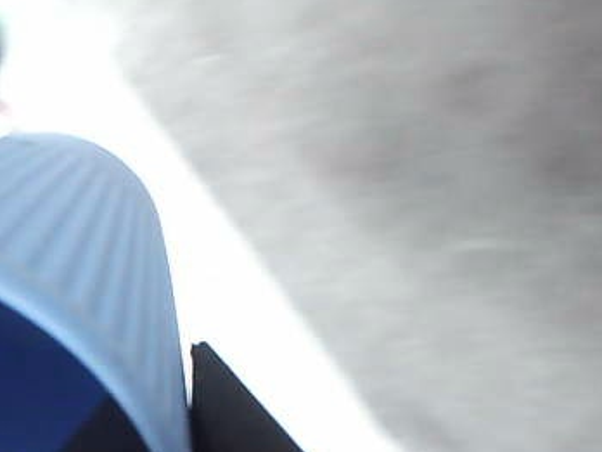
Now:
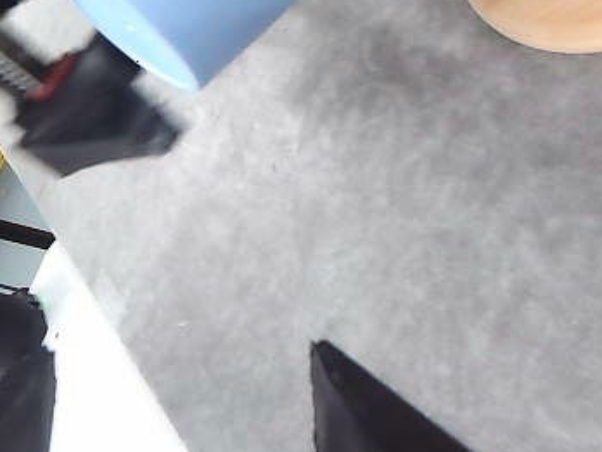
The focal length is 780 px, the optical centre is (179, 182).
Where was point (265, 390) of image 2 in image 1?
[339, 156]
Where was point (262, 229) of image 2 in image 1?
out of view
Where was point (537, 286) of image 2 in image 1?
out of view
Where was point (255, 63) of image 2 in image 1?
out of view
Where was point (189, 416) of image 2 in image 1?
[219, 178]
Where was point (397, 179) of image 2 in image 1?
out of view
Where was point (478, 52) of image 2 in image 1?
out of view
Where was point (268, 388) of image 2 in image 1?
[345, 154]
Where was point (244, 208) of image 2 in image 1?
out of view
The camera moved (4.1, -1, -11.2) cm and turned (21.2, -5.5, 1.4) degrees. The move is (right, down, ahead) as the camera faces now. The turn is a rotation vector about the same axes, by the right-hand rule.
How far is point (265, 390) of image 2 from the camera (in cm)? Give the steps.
In image 1: (339, 156)
Lens distortion: small
Corrected for the turn = (339, 156) rotated by (-21.2, 5.5, -1.4) degrees = (435, 453)
Parallax in x = 435 - 265 = 170 px
Pixels from centre = 435 - 179 = 256 px
Depth = (focal length * move right - pixels from centre * move ahead) / parallax = (780 * 4.1 - 256 * (-11.2)) / 170 = (3198 - (-2867.2)) / 170 = 6065.2 / 170 = 35.7 cm
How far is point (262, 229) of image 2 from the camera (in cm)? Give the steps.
In image 1: out of view, so can't triangulate
Estimated depth ~ 39.2 cm
